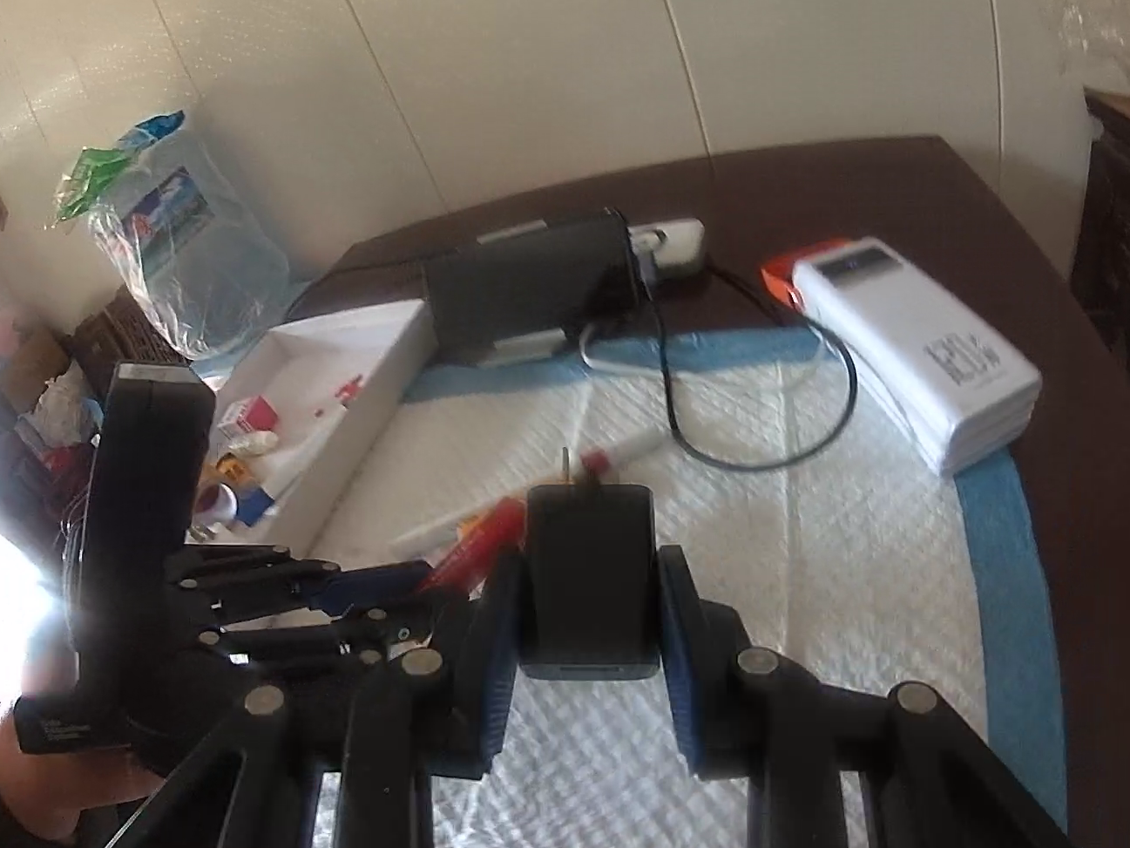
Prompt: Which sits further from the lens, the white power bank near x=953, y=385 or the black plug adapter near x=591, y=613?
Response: The white power bank lies farther out.

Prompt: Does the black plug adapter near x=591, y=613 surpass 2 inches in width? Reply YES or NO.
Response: NO

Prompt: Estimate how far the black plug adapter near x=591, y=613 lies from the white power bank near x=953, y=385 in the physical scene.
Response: Close to 0.190 metres.

